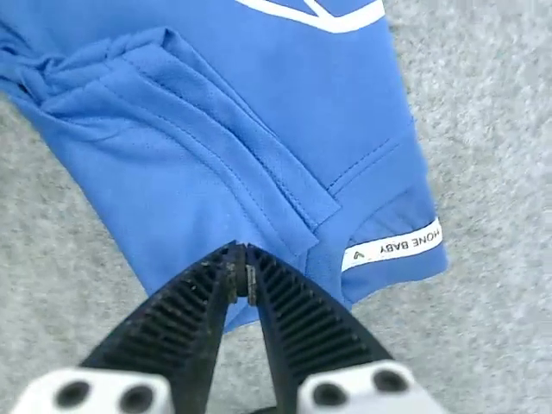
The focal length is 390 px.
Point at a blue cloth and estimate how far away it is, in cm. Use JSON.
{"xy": [210, 122], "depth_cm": 16.1}
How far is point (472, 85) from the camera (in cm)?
16.3
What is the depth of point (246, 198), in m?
0.169
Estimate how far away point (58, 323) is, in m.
0.201
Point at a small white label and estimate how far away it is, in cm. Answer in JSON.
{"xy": [412, 243], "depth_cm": 18.0}
